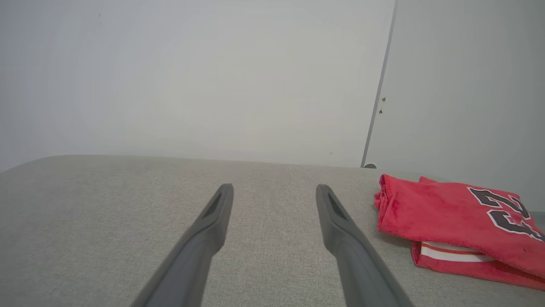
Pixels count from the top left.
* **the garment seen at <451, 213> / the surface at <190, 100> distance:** 64.7 centimeters
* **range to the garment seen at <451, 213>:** 26.3 centimeters
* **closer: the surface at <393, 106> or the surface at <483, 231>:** the surface at <483, 231>
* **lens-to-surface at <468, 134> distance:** 69.1 centimeters
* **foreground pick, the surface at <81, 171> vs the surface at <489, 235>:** the surface at <489, 235>
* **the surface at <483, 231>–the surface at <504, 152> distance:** 75.8 centimeters
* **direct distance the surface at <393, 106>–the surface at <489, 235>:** 52.1 centimeters
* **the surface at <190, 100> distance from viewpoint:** 63.0 centimeters
